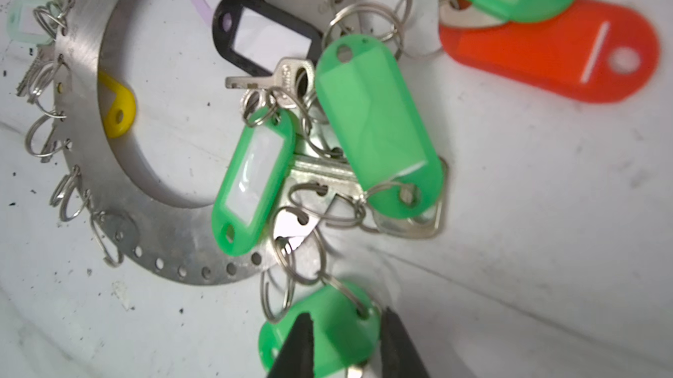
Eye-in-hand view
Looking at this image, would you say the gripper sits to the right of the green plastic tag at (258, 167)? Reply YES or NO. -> YES
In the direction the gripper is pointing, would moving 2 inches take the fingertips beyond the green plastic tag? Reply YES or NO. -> YES
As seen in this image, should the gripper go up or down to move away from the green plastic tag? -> down
